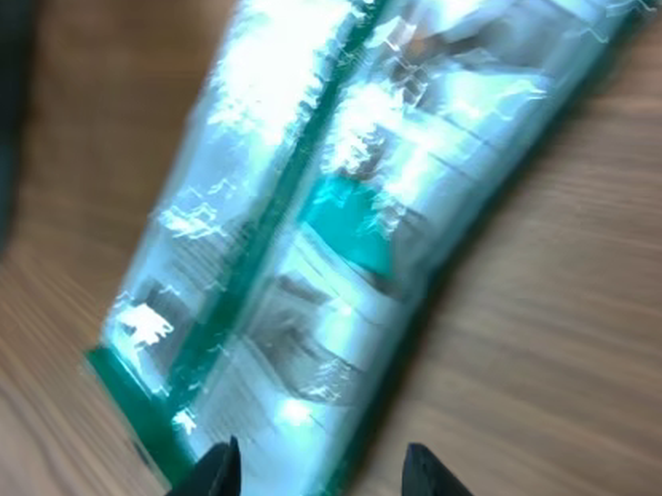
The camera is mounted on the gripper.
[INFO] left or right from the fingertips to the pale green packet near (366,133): right
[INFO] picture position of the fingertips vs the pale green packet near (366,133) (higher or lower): lower
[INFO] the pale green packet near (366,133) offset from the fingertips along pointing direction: 9 cm
